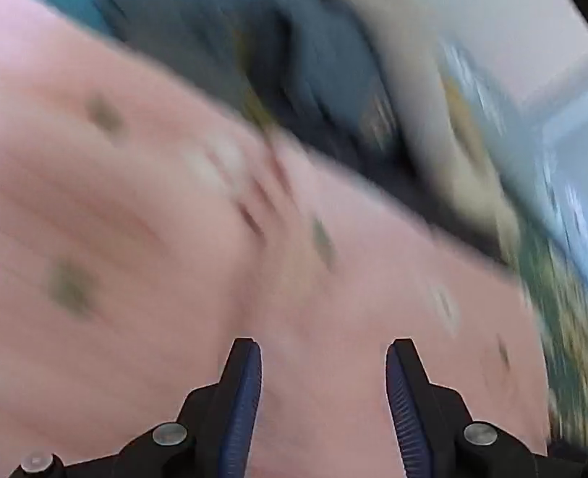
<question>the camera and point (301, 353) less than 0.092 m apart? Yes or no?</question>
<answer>No.</answer>
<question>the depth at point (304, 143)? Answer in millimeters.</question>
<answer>315</answer>
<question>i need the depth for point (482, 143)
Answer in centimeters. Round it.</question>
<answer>67</answer>
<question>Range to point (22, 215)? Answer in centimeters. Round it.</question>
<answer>15</answer>
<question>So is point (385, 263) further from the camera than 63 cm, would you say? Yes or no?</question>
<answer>No.</answer>
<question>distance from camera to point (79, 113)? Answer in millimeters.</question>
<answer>197</answer>
